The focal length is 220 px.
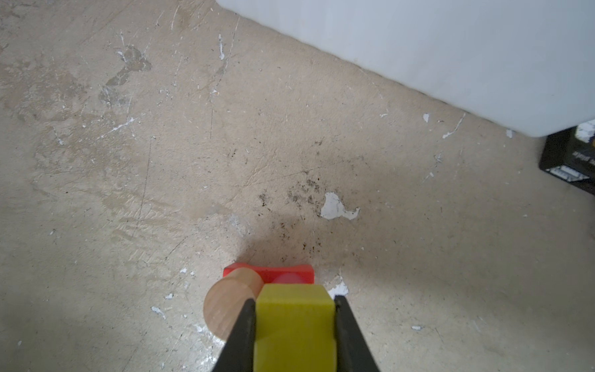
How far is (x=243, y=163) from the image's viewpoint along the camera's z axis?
19.0 cm

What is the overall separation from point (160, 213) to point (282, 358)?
0.153m

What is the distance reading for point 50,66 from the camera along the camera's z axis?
0.201 meters

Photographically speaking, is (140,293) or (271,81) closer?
(140,293)

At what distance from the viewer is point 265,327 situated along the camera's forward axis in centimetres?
8.0

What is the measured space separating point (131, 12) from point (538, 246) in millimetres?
409

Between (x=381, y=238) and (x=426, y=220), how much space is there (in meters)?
0.040

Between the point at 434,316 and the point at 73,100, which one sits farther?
the point at 73,100

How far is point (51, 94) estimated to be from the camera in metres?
0.196

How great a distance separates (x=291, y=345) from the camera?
0.079 metres

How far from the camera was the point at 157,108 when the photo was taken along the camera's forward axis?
0.644 ft

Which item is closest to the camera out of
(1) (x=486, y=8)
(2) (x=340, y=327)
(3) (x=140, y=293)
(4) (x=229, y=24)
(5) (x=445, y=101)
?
(2) (x=340, y=327)

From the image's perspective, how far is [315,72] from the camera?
20.6 centimetres

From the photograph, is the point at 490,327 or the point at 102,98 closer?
the point at 490,327

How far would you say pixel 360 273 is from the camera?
177mm

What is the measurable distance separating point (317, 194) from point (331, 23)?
0.122m

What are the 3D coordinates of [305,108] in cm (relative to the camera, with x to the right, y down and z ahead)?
(0.7, -6.4, 20.0)

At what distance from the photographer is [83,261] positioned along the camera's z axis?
0.173 m

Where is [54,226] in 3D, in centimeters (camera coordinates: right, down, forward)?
(-20.0, 3.1, 17.7)

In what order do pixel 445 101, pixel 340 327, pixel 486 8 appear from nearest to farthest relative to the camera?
pixel 340 327, pixel 486 8, pixel 445 101

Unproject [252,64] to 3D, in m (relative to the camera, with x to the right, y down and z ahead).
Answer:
(-0.042, -0.105, 0.206)

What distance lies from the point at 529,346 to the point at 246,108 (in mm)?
279

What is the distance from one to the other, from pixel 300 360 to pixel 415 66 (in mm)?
192
